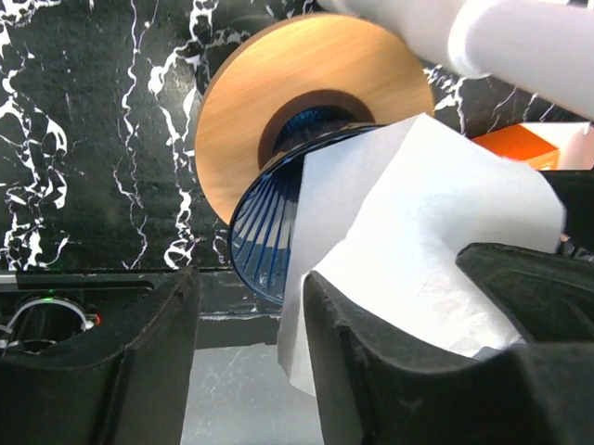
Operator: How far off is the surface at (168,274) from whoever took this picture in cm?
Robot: Somewhere near 40 cm.
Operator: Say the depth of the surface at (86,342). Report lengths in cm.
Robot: The depth is 7 cm.
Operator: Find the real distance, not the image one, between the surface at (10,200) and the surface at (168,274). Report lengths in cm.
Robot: About 16 cm.
